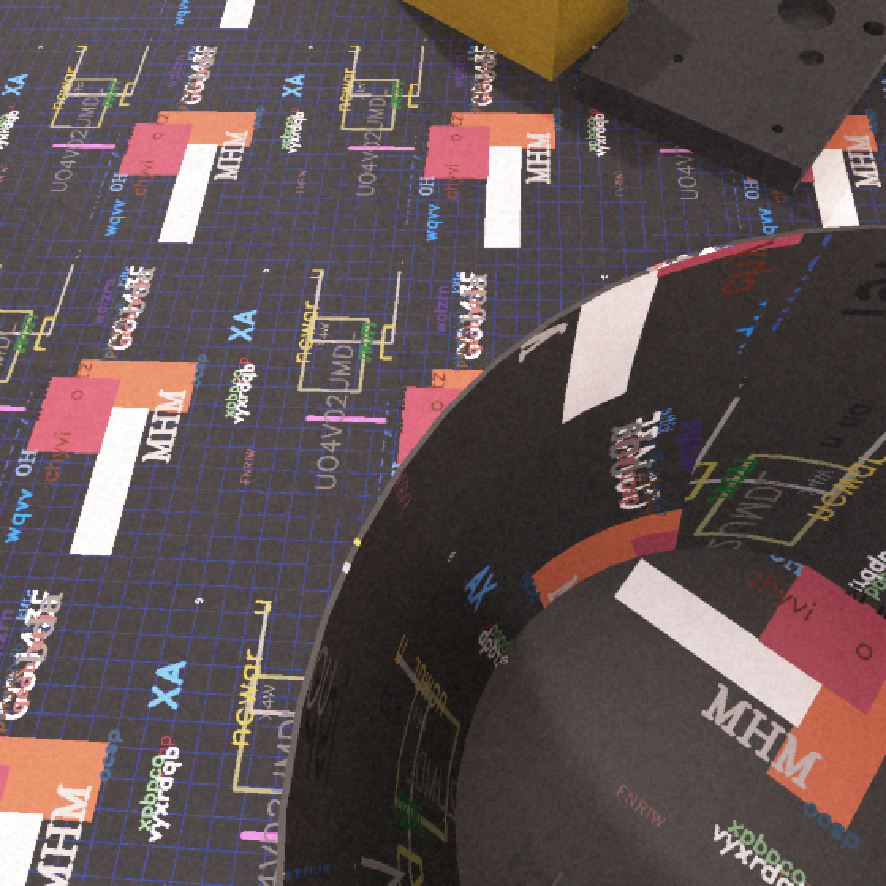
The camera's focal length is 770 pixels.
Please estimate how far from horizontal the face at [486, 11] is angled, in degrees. 90
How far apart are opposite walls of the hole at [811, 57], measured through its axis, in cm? 1.2
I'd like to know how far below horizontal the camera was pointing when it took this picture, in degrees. 63
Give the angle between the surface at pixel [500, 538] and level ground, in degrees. 80
